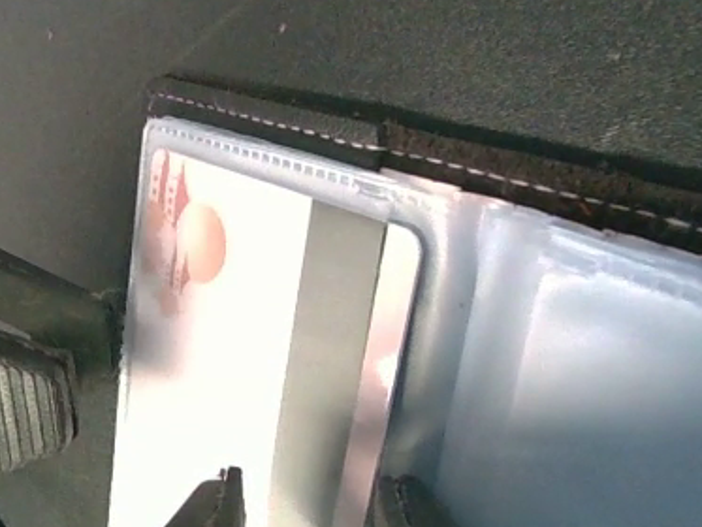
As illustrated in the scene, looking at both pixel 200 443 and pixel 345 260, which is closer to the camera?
pixel 345 260

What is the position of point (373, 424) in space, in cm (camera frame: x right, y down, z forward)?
(0.3, 2.1, 9.6)

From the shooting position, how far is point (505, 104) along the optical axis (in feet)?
0.285

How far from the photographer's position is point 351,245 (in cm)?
9.6

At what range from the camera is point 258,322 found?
0.355ft

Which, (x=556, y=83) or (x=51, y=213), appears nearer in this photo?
(x=556, y=83)

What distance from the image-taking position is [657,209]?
0.077 meters

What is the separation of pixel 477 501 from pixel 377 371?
0.020 meters

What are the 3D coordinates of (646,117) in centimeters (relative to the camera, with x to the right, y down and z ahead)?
(3.0, -1.5, 7.7)

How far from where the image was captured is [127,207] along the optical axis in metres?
0.144

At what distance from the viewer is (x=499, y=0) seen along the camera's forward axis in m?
0.086

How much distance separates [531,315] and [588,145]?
0.76 inches

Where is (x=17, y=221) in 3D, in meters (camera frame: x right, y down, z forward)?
(-0.084, -0.011, 0.180)

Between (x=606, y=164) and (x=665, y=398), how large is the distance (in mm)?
25

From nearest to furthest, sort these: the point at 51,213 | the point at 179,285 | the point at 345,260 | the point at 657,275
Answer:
the point at 657,275, the point at 345,260, the point at 179,285, the point at 51,213

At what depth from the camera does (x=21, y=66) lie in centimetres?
17.2

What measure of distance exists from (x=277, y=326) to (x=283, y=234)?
1.3 centimetres

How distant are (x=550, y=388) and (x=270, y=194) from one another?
4.6cm

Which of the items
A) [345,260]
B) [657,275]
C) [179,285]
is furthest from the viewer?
[179,285]

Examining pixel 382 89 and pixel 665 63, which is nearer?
pixel 665 63

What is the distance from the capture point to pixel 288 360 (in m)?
0.105

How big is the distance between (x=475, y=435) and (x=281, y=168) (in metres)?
0.044

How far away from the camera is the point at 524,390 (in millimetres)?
88
